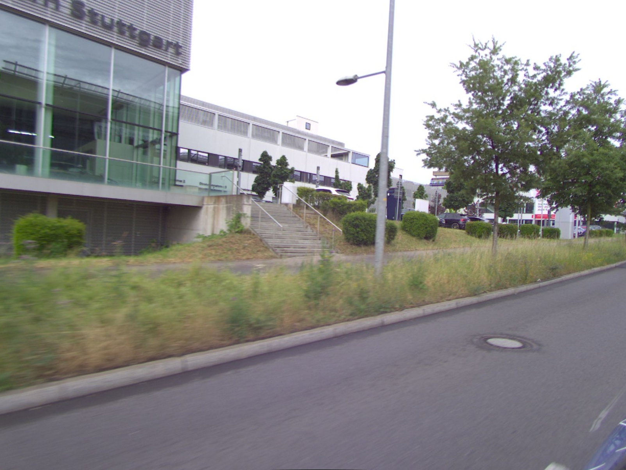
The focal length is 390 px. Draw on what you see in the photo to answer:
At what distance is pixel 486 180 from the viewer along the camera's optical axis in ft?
40.6

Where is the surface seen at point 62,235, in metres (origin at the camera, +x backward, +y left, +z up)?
(-12.13, 7.72, -0.02)

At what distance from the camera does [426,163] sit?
14365 millimetres

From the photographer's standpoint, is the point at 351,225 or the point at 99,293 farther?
the point at 351,225

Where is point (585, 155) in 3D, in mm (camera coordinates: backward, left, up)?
(-19764, -14050, 3956)

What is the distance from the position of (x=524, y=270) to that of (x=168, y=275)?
9986 millimetres

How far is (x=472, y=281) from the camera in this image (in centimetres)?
934

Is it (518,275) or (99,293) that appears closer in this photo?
(99,293)

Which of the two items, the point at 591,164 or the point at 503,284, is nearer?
the point at 503,284

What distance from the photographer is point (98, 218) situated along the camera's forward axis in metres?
17.8

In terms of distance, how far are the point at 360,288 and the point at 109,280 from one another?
396 centimetres

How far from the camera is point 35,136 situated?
645 inches

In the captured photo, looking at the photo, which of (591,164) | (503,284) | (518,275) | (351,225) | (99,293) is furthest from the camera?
(591,164)

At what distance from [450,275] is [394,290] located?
8.59 ft

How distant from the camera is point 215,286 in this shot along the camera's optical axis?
6.41 meters

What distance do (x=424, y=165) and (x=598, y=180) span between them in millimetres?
13931

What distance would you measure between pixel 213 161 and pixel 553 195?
3701cm

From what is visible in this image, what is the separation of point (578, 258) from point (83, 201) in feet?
68.4

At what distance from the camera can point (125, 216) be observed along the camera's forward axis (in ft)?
61.0

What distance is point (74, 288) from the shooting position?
5.69 metres

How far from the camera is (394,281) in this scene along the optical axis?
7.96m

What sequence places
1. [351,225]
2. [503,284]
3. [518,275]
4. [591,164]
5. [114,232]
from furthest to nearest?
[591,164]
[114,232]
[351,225]
[518,275]
[503,284]

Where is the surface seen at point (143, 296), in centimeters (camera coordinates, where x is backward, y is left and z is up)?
(-585, 253, -88)
